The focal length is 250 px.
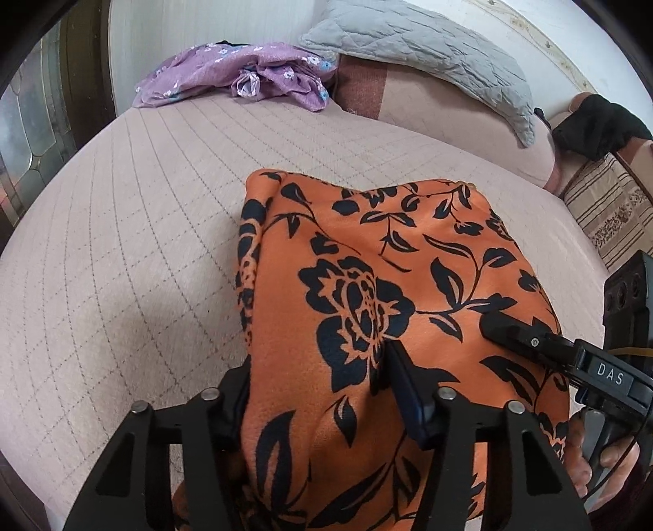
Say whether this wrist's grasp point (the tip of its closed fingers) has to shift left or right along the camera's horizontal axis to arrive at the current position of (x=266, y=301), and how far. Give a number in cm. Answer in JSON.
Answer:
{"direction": "left", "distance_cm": 2.4}

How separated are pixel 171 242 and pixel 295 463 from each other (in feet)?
0.61

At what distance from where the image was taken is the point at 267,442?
6.6 cm

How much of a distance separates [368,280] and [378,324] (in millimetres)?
24

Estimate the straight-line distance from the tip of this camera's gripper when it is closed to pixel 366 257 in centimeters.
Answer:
5.9

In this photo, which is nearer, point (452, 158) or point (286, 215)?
point (286, 215)

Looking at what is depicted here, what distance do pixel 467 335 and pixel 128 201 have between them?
31.9 centimetres

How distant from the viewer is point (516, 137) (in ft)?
1.49

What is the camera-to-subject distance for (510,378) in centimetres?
10.6

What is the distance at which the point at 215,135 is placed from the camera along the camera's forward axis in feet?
0.94

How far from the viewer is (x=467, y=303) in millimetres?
137

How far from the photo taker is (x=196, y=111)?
0.33 m

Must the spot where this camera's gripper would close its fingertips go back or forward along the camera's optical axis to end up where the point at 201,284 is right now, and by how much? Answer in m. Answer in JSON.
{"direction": "forward", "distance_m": 0.032}

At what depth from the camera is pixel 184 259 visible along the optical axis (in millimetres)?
170

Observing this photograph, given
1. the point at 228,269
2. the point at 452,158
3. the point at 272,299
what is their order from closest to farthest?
the point at 272,299
the point at 228,269
the point at 452,158

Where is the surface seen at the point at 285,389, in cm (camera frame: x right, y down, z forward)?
(-1.4, 3.5, 7.8)

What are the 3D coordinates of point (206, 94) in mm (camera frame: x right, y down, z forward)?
(-254, -399, 375)

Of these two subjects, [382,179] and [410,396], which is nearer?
[410,396]

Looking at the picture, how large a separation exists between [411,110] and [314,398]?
60.7 cm

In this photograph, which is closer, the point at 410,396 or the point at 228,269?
the point at 410,396

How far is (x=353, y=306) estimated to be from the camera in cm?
10.8

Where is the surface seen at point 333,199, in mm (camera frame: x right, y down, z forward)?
(5, -59, 172)

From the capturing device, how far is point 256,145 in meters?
0.28

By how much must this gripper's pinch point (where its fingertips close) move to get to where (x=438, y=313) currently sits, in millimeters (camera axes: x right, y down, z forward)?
(63, -17, 1)

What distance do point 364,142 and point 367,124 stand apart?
11.2 cm

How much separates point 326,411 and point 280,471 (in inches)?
1.10

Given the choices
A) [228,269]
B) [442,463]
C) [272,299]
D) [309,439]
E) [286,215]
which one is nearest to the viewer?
[442,463]
